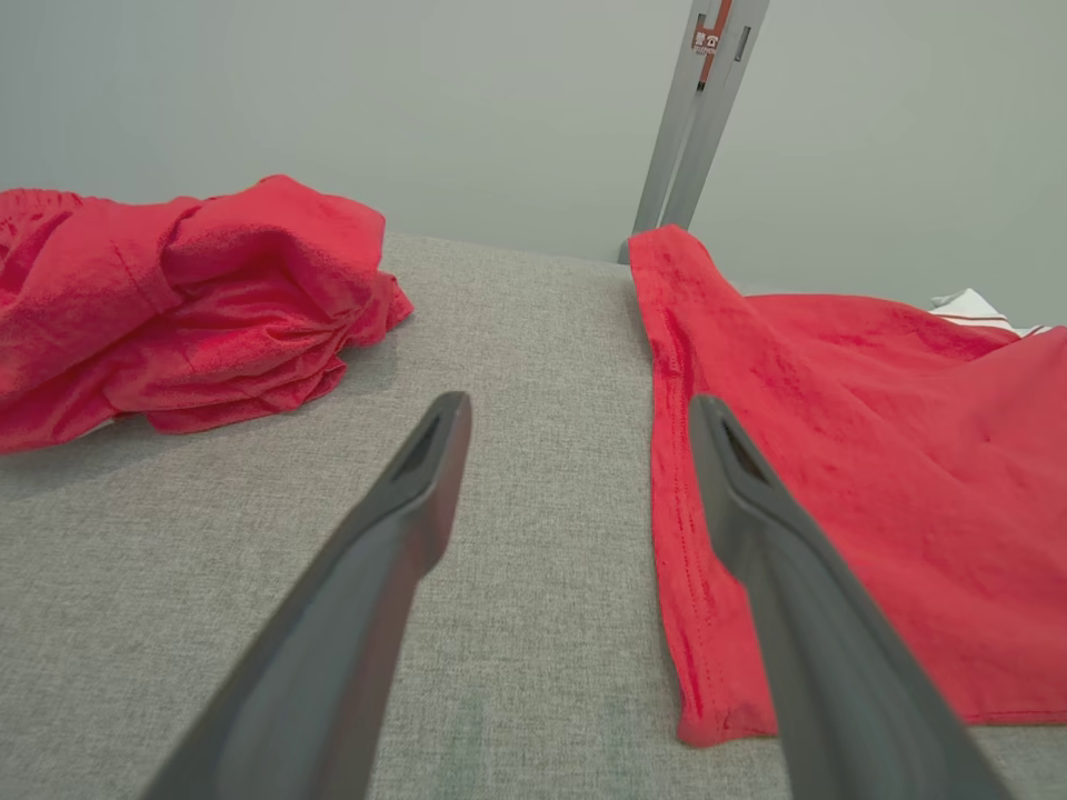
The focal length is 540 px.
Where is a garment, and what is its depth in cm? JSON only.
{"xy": [71, 309], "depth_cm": 17.9}
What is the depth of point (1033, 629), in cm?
21.5
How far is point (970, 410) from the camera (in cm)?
30.6
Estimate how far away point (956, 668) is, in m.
0.202
